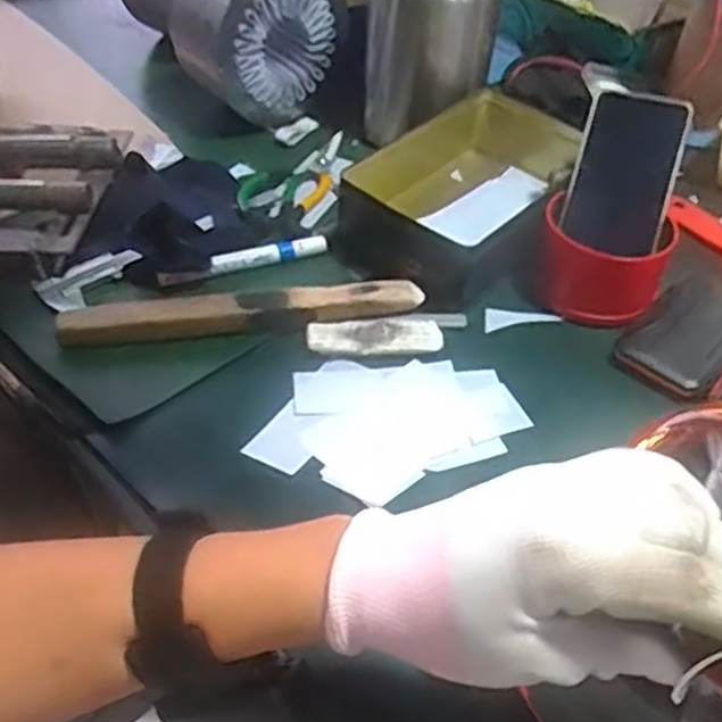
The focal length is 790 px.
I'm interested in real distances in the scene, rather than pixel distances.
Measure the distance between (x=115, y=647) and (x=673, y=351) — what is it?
1.535ft

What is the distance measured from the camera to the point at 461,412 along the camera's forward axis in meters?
0.59

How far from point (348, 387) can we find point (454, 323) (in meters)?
0.11

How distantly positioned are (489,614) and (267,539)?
104 mm

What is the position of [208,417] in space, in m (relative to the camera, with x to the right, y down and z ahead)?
(-0.110, 0.042, 0.566)

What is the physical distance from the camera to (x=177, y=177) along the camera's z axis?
766mm

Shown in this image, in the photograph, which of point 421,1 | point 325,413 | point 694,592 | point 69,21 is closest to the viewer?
point 694,592

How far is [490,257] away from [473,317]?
0.05m

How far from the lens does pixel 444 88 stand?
80.7 centimetres

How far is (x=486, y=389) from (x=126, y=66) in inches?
27.22

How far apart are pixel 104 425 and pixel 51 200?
230mm

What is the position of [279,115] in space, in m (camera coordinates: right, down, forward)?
(-0.087, -0.253, 0.862)

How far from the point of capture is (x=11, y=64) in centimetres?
87.8

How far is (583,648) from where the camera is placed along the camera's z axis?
0.27 meters

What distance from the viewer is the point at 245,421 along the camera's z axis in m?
0.56

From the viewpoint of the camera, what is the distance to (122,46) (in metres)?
1.01

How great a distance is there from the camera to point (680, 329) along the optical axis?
0.63m

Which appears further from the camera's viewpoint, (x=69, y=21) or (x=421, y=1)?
(x=69, y=21)

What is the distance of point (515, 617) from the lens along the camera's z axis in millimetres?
269

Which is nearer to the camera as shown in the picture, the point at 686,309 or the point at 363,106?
the point at 686,309

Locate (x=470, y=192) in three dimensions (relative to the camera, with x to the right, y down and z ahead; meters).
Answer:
(0.103, -0.156, 0.775)

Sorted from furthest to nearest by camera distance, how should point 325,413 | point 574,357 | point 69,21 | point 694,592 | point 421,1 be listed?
point 69,21, point 421,1, point 574,357, point 325,413, point 694,592
